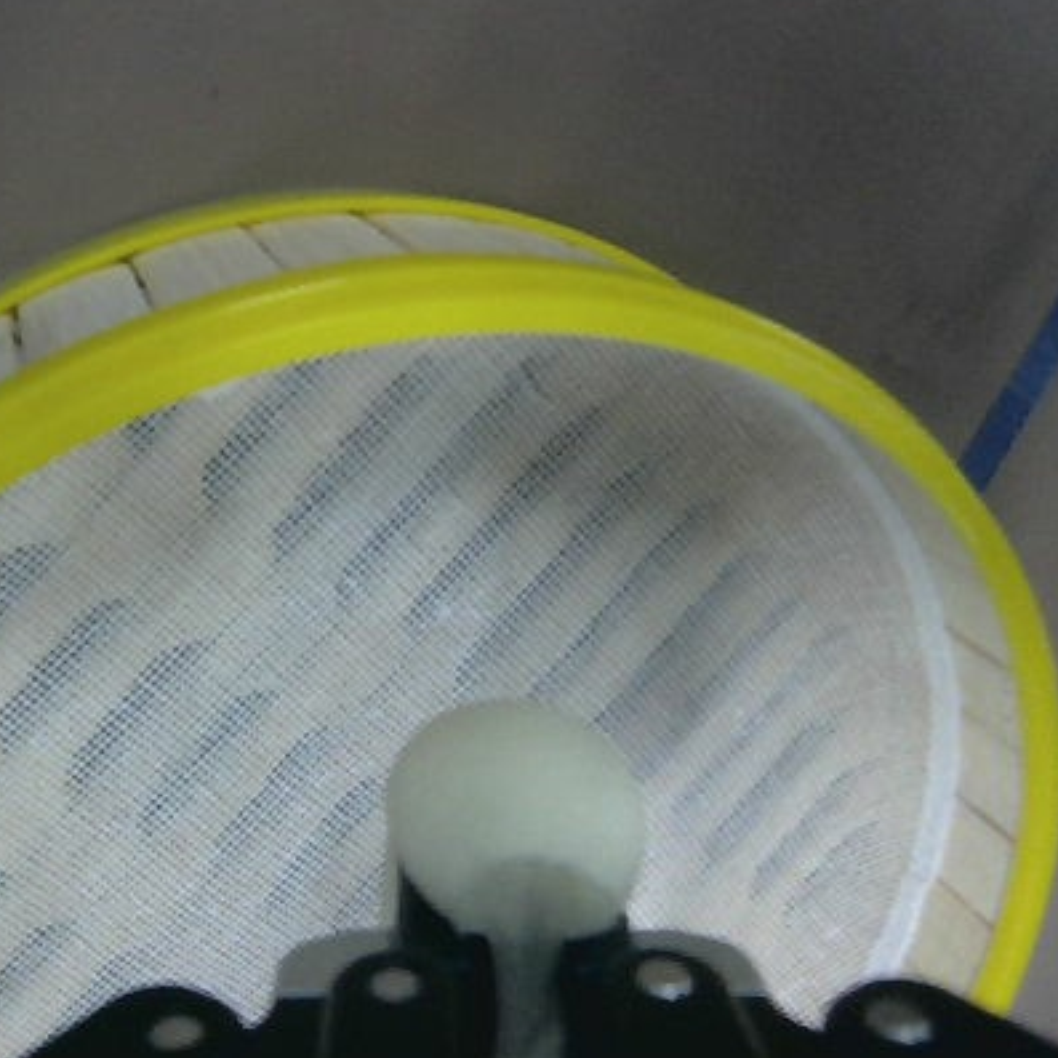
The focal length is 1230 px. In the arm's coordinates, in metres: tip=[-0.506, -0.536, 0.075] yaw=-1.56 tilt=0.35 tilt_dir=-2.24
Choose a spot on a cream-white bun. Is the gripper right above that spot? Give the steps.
Cream-white bun: pixel (518, 803)
Where the gripper would land: (383, 683)
Gap right in the image ~ -0.003 m
Gap up in the image ~ 0.023 m, ignoring height (the point only appears below the landing spot because of the viewpoint)
Image right, in the arm's axes = (cos(yaw), sin(yaw)) = (cos(-1.56), sin(-1.56)) = (0.011, -1.000)
Image up, in the arm's axes = (-sin(yaw), cos(yaw)) = (1.000, 0.011)
Move = gap right * image right + gap up * image up = -0.003 * (0.011, -1.000) + 0.023 * (1.000, 0.011) = (0.023, 0.003) m
Target = tip + move = (-0.506, -0.536) + (0.023, 0.003) = (-0.483, -0.533) m
Length of the move = sqrt(0.023**2 + 0.003**2) = 0.023 m
Lined up (within 0.02 m)? 0.023 >= 0.02, so no
